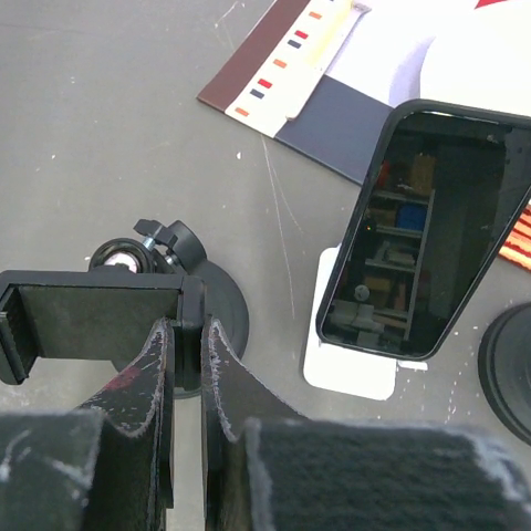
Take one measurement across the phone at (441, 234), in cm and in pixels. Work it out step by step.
True size: about 7.6 cm
Edge pixels: (357, 204), (496, 255)
Apparent size = sqrt((496 - 357)^2 + (255 - 204)^2) = 148 px
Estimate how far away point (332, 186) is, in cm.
37.4
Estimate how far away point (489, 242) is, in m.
0.218
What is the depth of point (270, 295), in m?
0.346
